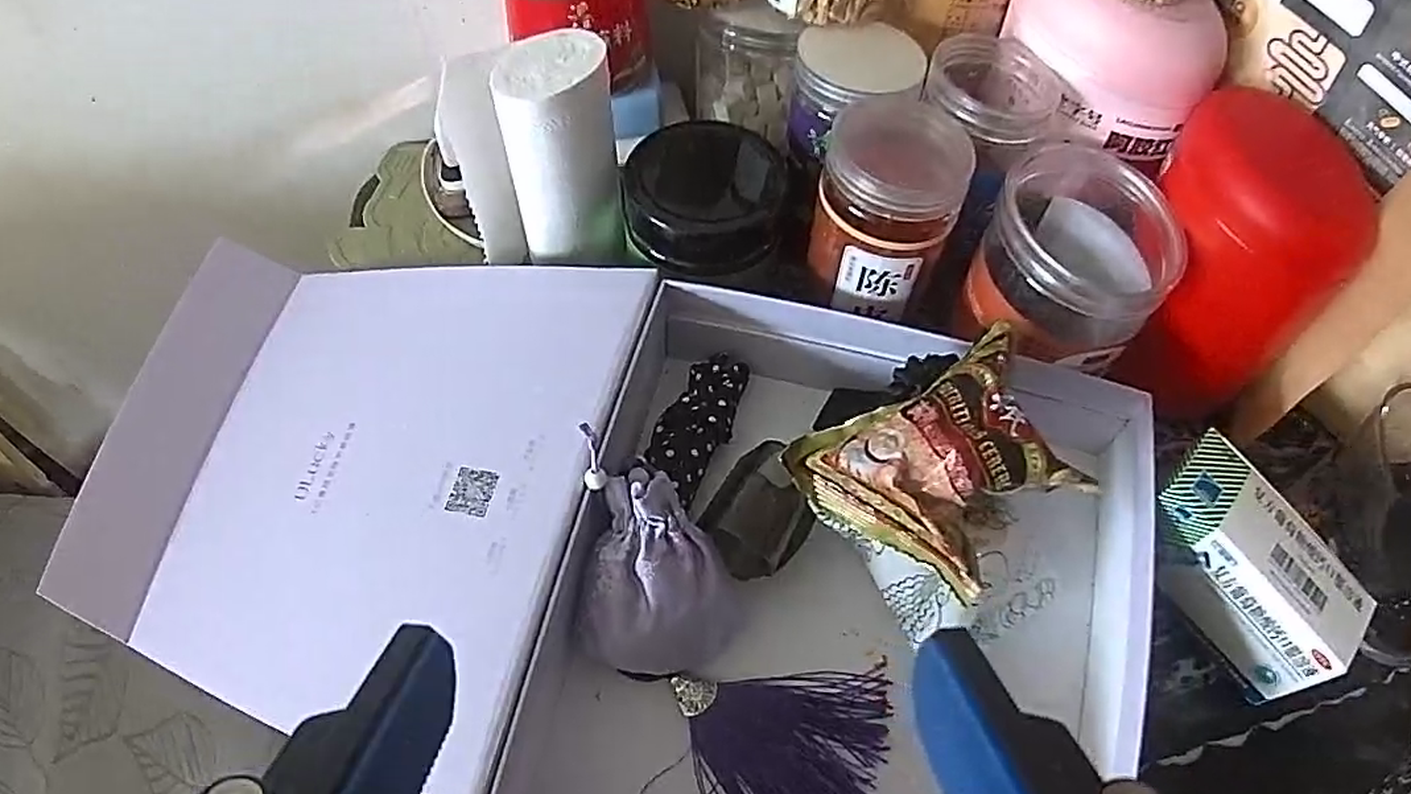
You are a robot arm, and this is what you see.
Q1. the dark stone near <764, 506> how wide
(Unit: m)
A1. 0.038 m

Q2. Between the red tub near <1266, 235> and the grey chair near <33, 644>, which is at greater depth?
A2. the grey chair

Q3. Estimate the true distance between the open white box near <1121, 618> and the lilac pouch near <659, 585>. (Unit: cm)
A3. 18.8 cm

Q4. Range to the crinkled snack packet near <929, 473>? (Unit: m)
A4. 0.263 m

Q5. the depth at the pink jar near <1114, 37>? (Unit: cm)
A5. 28.3 cm

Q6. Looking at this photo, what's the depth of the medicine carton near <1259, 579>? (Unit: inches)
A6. 10.3 in

